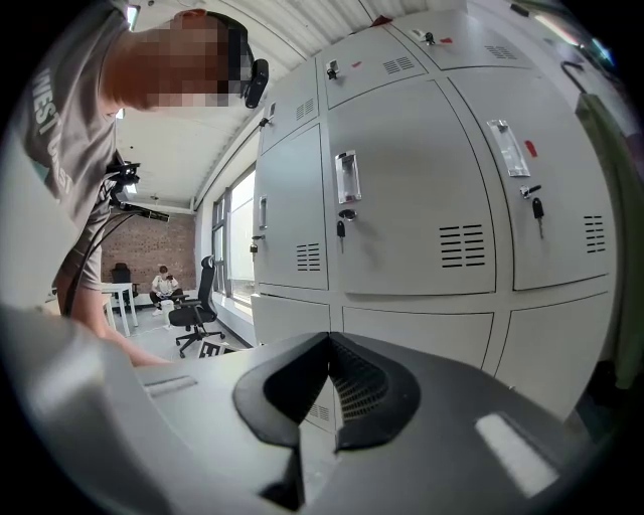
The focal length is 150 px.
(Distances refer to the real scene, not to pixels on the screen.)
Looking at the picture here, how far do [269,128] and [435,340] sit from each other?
773 mm

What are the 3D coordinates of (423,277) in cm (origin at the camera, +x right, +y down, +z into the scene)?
(15.2, 3.7, 20.5)

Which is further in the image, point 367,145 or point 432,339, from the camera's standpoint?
point 367,145

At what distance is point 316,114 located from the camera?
13.01 inches

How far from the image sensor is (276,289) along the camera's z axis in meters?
0.409

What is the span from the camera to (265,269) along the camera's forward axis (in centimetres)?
43.7

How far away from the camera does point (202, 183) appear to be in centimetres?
289.2

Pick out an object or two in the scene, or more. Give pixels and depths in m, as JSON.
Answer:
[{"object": "office chair", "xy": [192, 312], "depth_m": 1.358}]

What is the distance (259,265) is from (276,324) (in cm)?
18.9

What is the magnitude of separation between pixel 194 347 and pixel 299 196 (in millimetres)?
2439

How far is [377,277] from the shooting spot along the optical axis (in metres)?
0.246

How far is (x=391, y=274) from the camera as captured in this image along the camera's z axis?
0.764 ft

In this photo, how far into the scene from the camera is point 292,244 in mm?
370

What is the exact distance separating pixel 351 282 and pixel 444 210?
7.57 inches

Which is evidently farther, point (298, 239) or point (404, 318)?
point (298, 239)

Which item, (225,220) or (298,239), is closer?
(298,239)

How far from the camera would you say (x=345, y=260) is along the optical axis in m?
0.280

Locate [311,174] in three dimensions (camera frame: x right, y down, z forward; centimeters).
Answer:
(-2.7, -18.5, 33.6)
